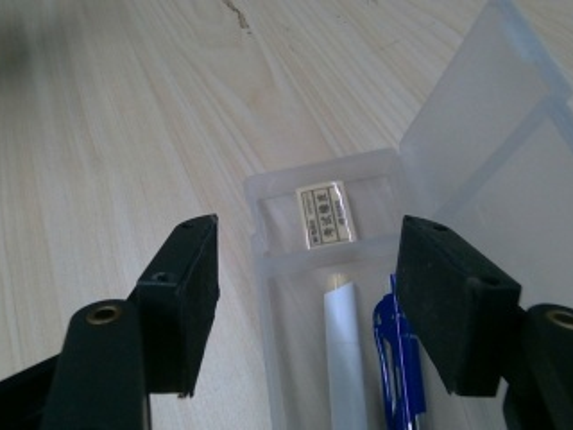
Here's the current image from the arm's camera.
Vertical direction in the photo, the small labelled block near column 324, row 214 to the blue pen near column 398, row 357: down.
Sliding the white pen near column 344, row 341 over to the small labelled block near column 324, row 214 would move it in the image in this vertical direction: up.
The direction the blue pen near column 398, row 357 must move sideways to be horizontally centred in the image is left.
